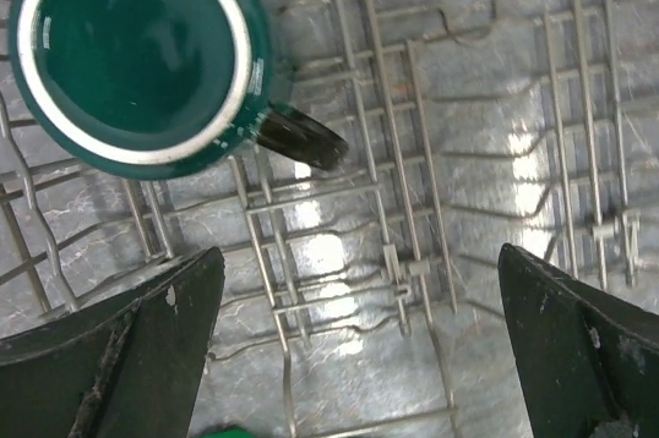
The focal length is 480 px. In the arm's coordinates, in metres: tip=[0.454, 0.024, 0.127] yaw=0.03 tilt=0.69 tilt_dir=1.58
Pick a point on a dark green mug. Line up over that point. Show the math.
Dark green mug: at (151, 65)
Going straight down, the gripper lands at: (359, 195)
Offset right in the picture ≈ -0.065 m
Offset up in the picture ≈ 0.060 m
Picture right, in the arm's axes = (cos(yaw), sin(yaw)) = (cos(0.03), sin(0.03)) = (1.000, 0.030)
Picture up, in the arm's axes = (-sin(yaw), cos(yaw)) = (-0.030, 1.000)
Move = offset right · picture right + offset up · picture up = -0.065 · (1.000, 0.030) + 0.060 · (-0.030, 1.000) = (-0.067, 0.058) m
Target = tip + move = (0.454, 0.024) + (-0.067, 0.058) = (0.387, 0.082) m
Length of the move = √((-0.067)² + 0.058²) = 0.089 m
Lined up before the move (within 0.02 m)? 0.089 ≥ 0.02, so no
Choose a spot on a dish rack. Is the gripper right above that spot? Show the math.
Dish rack: at (532, 71)
Going straight down, the gripper lands at: (359, 195)
Offset right in the picture ≈ 0.090 m
Offset up in the picture ≈ 0.063 m
Picture right, in the arm's axes = (cos(yaw), sin(yaw)) = (cos(0.03), sin(0.03)) = (1.000, 0.030)
Picture up, in the arm's axes = (-sin(yaw), cos(yaw)) = (-0.030, 1.000)
Move = offset right · picture right + offset up · picture up = 0.090 · (1.000, 0.030) + 0.063 · (-0.030, 1.000) = (0.088, 0.066) m
Target = tip + move = (0.454, 0.024) + (0.088, 0.066) = (0.542, 0.090) m
Length of the move = √(0.088² + 0.066²) = 0.110 m
Lined up (within 0.02 m)? 0.110 ≥ 0.02, so no
